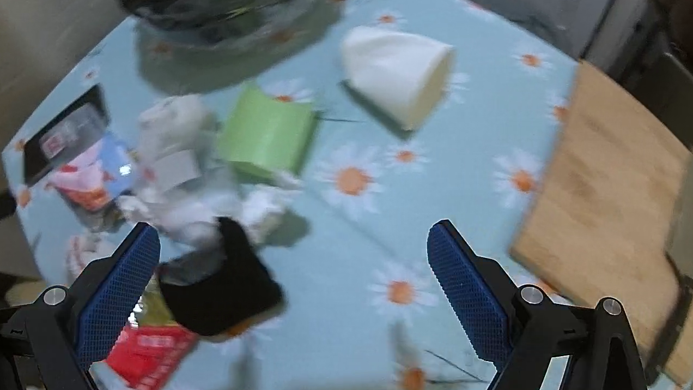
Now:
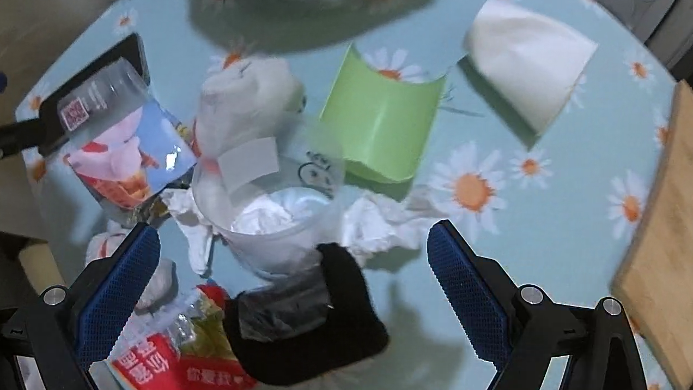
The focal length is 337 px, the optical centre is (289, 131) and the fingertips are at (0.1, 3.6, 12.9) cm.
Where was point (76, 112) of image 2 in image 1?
[54, 143]
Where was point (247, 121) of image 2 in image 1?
[169, 138]
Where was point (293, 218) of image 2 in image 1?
[211, 209]
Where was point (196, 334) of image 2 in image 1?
[147, 307]
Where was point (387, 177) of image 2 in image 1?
[277, 174]
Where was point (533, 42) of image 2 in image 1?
[393, 56]
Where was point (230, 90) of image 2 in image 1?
[156, 117]
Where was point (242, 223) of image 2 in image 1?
[173, 215]
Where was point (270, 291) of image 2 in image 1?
[187, 256]
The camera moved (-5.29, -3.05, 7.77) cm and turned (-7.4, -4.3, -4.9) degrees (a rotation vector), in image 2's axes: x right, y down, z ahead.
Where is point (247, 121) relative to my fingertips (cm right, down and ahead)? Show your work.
In image 1: (169, 138)
Lens distortion: too large to triangulate
Depth ≈ 19.1 cm
Right of the camera = (x − centre x) × depth / focal length = (247 − 289) × 19.1 / 337 = -2.4 cm
Down from the camera = (y − centre y) × depth / focal length = (121 − 131) × 19.1 / 337 = -0.6 cm
From the fingertips = (right, down, depth) − fingertips = (-2.4, -0.6, 19.1) − (0.1, 3.6, 12.9) = (-2.5, -4.2, 6.2) cm
Would closing now pinch that exact spot? no
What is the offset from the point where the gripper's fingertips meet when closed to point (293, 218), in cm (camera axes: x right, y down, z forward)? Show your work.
In image 1: (211, 209)
Lens distortion: small
Corrected for the turn = (211, 209) rotated by (7.4, 4.3, 4.9) degrees = (234, 158)
Parallax in y = 158 − 218 = -60 px
Pixels from centre = 158 − 131 = 27 px
Depth = (focal length × move down − pixels from centre × move ahead) / parallax = (337 × (-3.05) − 27 × 7.77) / (-60) = (-1027.85 − 209.79) / (-60) = -1237.64 / (-60) = 20.6 cm
Right of the camera ≈ 0.3 cm
Down from the camera ≈ 5.5 cm
From the fingertips = (right, down, depth) − fingertips = (0.3, 5.5, 20.6) − (0.1, 3.6, 12.9) = (0.2, 1.9, 7.7) cm
Would closing now pinch that exact spot? no
